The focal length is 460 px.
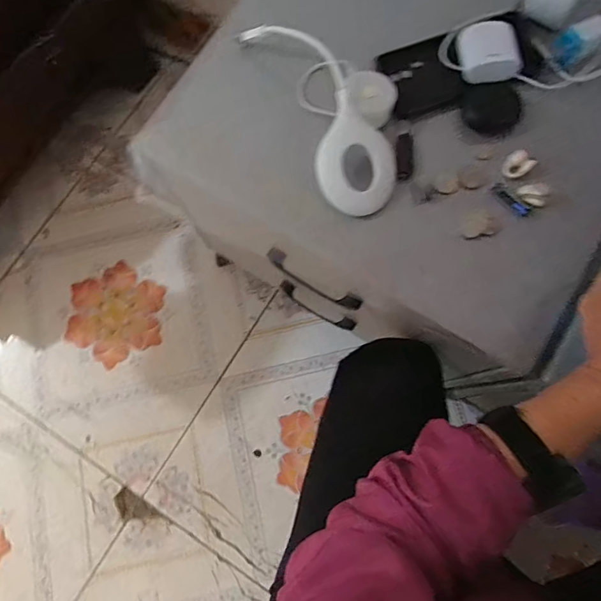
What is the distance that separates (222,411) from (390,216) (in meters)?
0.511

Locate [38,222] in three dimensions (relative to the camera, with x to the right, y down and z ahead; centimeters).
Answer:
(-55.8, -16.5, 97.0)

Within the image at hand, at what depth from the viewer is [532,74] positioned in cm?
49.7

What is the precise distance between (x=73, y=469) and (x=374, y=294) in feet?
2.140

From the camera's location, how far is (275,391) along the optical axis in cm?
86.6

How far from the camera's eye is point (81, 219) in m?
0.970

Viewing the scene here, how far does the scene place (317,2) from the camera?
1.787 ft

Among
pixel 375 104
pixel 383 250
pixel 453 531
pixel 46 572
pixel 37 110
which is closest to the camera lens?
pixel 453 531

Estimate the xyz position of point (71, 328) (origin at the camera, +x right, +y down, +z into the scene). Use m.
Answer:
(-0.458, 0.057, 0.909)

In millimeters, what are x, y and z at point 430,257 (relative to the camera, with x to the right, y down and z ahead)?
(150, -50, 527)

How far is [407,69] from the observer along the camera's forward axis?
50.7 cm

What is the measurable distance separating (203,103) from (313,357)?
1.658 feet

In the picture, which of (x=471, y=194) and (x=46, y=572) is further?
(x=46, y=572)

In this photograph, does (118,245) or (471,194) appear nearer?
(471,194)

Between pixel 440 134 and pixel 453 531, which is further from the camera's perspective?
pixel 440 134

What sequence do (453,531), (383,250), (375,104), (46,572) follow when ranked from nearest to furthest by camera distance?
(453,531)
(375,104)
(383,250)
(46,572)

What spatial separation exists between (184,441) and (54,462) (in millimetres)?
244

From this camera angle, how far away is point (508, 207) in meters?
0.456

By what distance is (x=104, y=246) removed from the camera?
0.960 m

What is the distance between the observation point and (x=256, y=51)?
52.0 centimetres

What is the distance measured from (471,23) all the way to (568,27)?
0.312 feet

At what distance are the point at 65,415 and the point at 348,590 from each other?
0.794m

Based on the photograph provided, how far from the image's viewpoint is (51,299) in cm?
92.8
